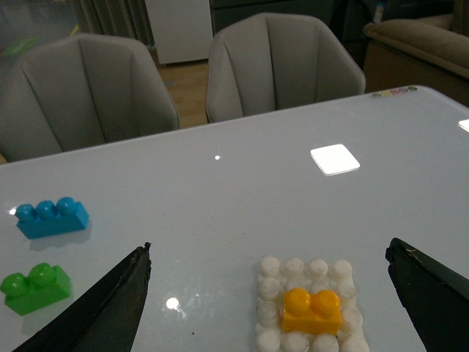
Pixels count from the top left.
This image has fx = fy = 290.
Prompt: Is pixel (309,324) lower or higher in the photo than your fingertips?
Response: lower

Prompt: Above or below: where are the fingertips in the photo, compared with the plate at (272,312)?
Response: above

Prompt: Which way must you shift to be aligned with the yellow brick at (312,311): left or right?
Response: right

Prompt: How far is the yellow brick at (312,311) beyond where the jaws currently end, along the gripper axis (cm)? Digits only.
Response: 12.5

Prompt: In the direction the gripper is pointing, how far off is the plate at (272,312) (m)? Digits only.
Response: 0.143

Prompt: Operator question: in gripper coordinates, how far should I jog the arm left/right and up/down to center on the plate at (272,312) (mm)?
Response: 36 right; 239 down

